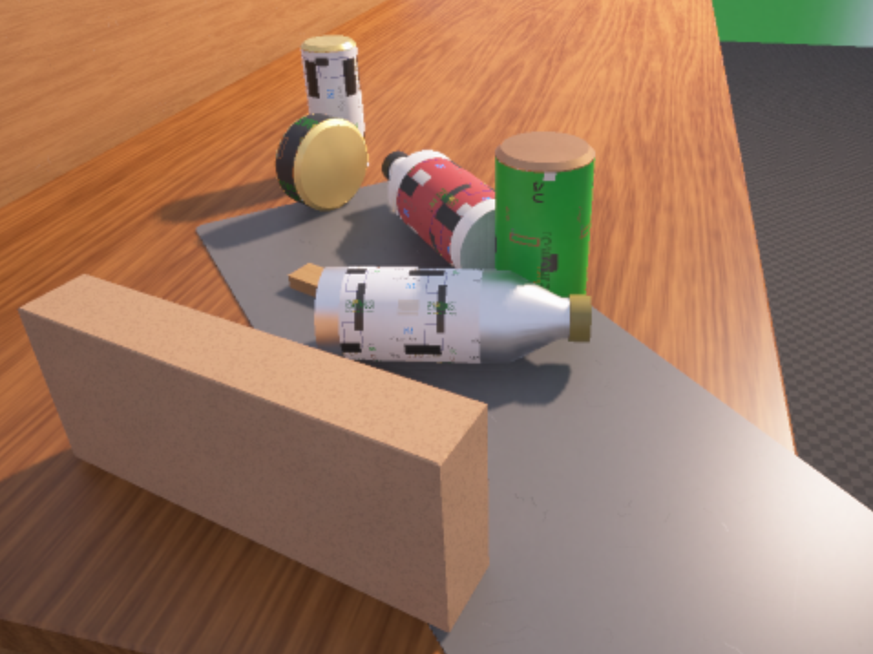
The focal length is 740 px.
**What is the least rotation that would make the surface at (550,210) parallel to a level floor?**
90 degrees

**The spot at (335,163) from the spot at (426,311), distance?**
27 centimeters

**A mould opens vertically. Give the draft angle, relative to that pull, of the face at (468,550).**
0 degrees

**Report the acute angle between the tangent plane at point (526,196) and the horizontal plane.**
90 degrees

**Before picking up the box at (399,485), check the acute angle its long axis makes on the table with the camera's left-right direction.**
30 degrees

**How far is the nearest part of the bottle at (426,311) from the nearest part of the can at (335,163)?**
17 centimeters

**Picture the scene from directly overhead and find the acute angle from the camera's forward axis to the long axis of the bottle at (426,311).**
82 degrees

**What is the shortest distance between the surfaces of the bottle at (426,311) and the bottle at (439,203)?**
4 centimeters

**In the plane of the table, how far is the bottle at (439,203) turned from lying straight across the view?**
63 degrees

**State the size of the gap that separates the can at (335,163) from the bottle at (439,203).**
2 centimeters

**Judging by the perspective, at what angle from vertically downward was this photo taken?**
56 degrees

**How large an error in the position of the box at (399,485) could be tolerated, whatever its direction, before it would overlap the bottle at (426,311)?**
8 centimeters

